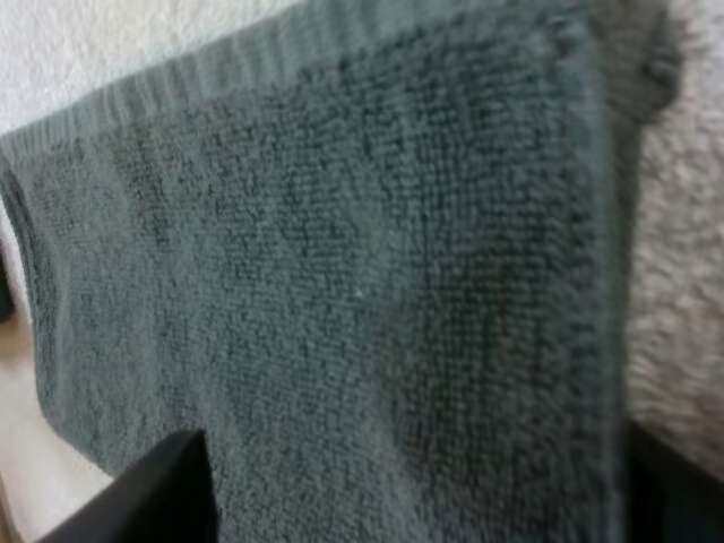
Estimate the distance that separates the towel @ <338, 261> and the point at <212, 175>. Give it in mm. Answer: approx. 44mm
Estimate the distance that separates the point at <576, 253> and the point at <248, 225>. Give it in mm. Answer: approx. 81mm
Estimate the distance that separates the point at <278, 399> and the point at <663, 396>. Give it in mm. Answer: approx. 85mm
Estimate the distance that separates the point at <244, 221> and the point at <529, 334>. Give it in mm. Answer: approx. 76mm
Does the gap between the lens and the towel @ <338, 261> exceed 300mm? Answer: no
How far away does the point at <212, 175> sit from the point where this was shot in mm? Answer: approx. 158mm
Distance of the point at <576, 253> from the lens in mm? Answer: approx. 94mm
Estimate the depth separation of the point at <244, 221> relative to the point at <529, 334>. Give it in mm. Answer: approx. 52mm
